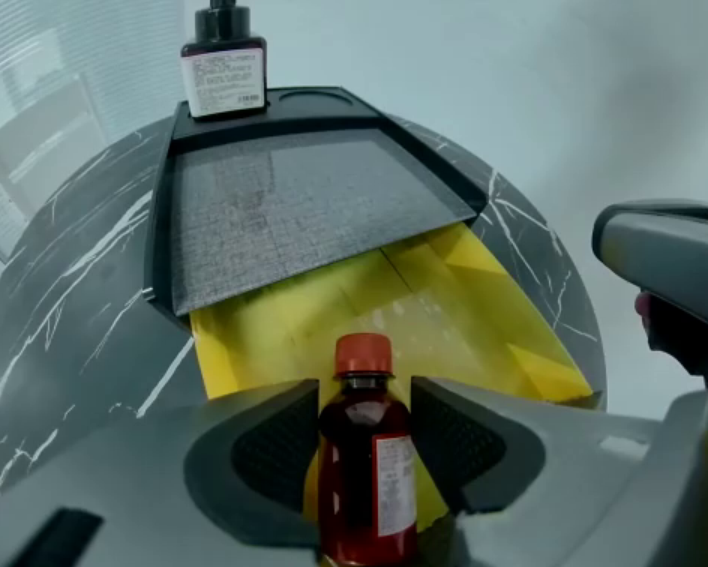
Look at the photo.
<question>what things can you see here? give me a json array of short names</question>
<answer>["bottle in the gripper", "pump bottle", "dark tray", "yellow box", "round marbled table", "gripper jaws", "window blinds"]</answer>
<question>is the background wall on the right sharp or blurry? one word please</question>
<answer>blurry</answer>
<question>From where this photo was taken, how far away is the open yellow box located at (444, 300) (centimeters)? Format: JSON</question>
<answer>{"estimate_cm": 17.9}</answer>
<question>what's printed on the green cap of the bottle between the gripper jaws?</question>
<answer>the cap on that bottle is actually red, not green, and no print is visible on it.</answer>
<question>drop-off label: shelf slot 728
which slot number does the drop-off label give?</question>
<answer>the label says shelf slot 728.</answer>
